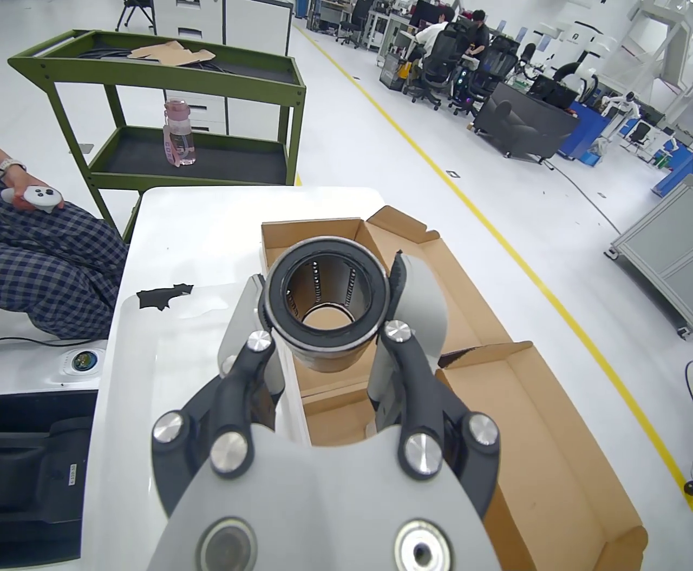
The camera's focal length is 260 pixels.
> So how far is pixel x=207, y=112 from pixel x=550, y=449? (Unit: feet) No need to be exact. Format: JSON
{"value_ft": 7}
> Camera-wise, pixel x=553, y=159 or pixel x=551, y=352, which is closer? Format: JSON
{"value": "pixel x=551, y=352"}
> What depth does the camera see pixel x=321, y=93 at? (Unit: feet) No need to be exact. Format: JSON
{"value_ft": 10}
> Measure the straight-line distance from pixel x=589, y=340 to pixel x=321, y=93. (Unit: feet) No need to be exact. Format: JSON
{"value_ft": 11}
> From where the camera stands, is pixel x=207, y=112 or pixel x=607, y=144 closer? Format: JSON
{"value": "pixel x=207, y=112"}
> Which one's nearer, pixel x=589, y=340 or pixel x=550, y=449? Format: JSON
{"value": "pixel x=550, y=449"}
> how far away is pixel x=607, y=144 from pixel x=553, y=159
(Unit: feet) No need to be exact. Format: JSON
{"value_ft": 3}
